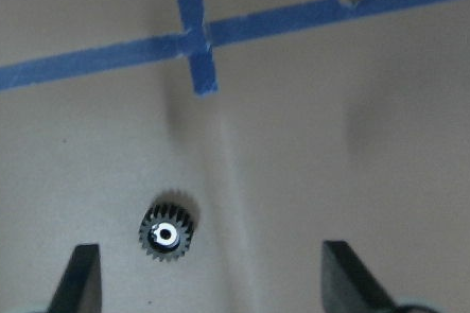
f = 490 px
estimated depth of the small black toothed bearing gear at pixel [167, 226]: 0.20 m.
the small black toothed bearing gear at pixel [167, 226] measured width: 0.02 m.
